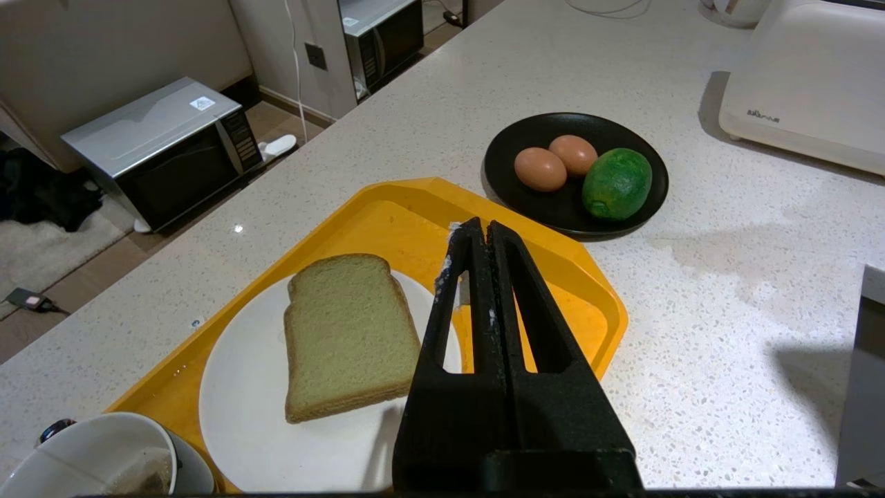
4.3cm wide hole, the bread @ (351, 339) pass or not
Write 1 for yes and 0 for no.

0

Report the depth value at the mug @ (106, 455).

approximately 27.8cm

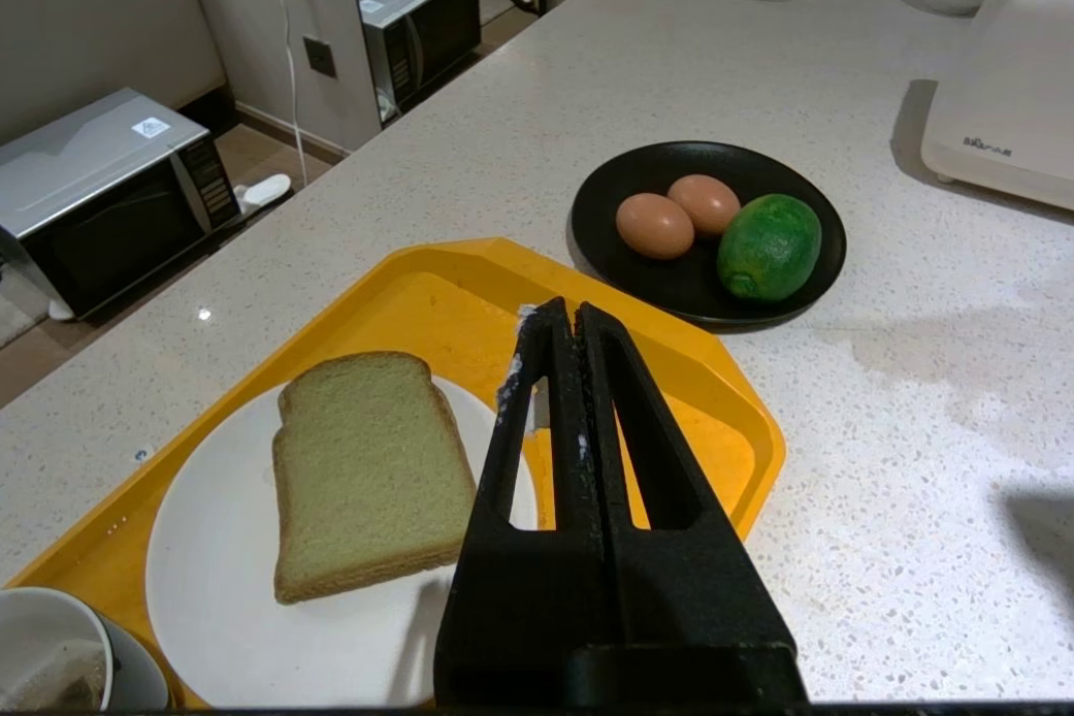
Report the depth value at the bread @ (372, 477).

approximately 37.1cm

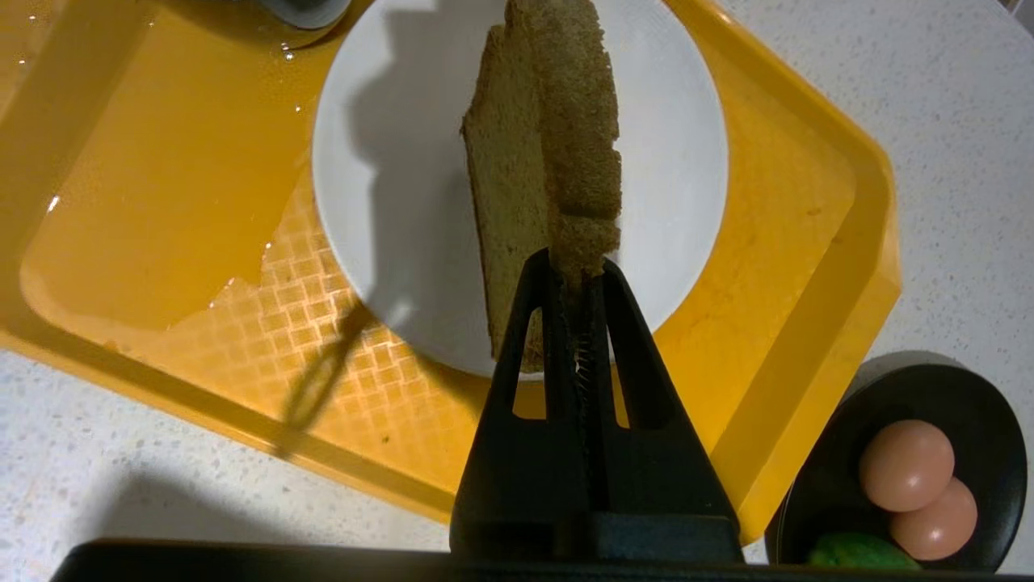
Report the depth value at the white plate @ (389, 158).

approximately 22.1cm

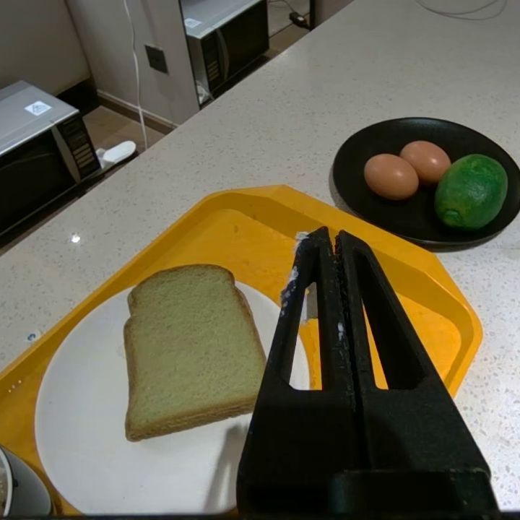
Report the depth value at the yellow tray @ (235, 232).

approximately 48.6cm

